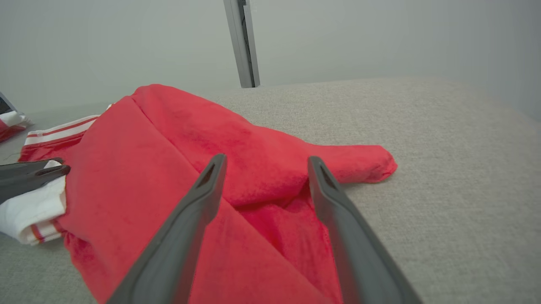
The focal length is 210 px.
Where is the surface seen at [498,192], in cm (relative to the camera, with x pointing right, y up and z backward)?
(18.0, -3.4, -15.4)

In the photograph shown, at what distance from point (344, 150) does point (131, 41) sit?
0.711 meters

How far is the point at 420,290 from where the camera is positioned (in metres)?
0.114

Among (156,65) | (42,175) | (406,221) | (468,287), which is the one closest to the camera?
(468,287)

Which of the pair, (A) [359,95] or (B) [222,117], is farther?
(A) [359,95]

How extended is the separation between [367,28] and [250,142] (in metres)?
0.550

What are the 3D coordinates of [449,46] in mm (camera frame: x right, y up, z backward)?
(488, 281, -542)

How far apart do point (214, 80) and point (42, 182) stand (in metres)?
0.547

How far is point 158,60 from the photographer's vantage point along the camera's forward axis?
0.629 meters

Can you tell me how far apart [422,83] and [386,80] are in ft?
0.171

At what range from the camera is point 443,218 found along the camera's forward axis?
14.3 cm

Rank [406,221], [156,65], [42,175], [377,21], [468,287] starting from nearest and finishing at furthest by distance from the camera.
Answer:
[468,287] → [406,221] → [42,175] → [377,21] → [156,65]

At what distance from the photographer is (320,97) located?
0.305m

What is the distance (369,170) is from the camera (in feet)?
0.534

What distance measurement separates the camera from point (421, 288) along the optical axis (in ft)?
0.377

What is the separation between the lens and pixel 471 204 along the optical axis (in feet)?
0.486

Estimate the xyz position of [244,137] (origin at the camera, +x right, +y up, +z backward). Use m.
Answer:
(-0.023, 0.011, -0.190)

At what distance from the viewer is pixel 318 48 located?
581 millimetres

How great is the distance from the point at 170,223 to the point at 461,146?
25.4cm

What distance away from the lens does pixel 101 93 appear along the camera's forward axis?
0.715 meters

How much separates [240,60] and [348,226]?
0.634 m

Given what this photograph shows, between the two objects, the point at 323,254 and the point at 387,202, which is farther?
the point at 387,202

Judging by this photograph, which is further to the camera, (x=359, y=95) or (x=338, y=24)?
(x=338, y=24)
